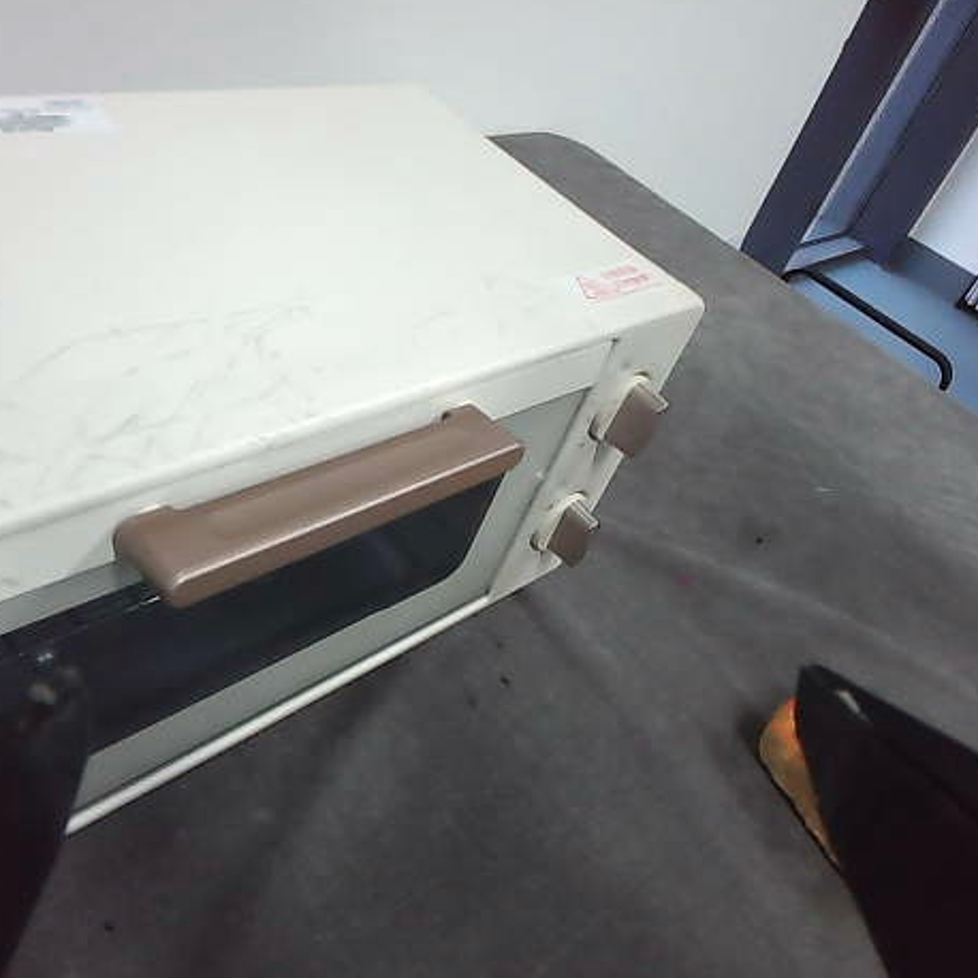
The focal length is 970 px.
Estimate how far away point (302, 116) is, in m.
0.45
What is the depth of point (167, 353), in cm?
28.6
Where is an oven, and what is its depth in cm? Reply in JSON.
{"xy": [176, 297], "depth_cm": 30.7}
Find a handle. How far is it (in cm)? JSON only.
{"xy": [319, 500], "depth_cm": 27.7}
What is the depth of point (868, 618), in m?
0.63
